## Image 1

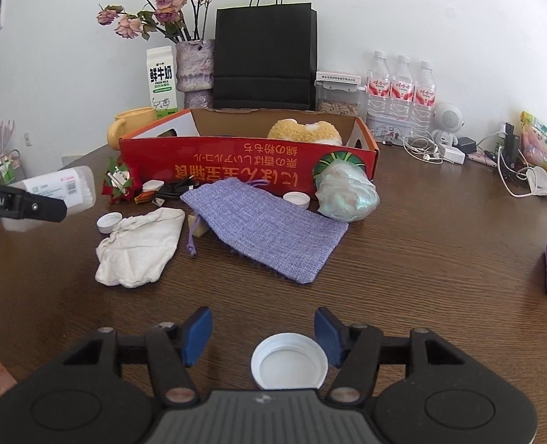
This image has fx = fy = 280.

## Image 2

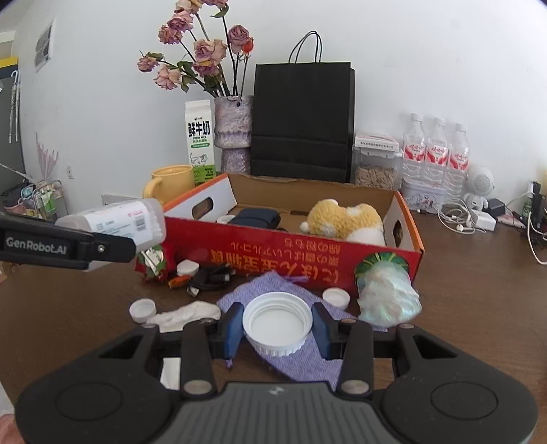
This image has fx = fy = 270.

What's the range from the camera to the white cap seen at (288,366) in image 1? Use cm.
approximately 14.3 cm
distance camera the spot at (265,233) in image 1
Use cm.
approximately 25.6 cm
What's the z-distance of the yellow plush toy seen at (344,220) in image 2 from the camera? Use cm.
approximately 33.4 cm
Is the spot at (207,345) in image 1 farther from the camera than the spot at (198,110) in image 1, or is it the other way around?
the spot at (198,110) in image 1
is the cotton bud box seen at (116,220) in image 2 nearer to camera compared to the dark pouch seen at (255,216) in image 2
yes
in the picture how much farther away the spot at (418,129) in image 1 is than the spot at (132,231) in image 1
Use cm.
approximately 38.1 cm
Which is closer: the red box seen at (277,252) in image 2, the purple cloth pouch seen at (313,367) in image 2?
the purple cloth pouch
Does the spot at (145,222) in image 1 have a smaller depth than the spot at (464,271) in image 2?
yes
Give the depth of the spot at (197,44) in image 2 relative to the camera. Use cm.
approximately 52.2 cm
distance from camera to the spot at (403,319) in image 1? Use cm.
approximately 18.0 cm
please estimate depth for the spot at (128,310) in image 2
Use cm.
approximately 25.7 cm
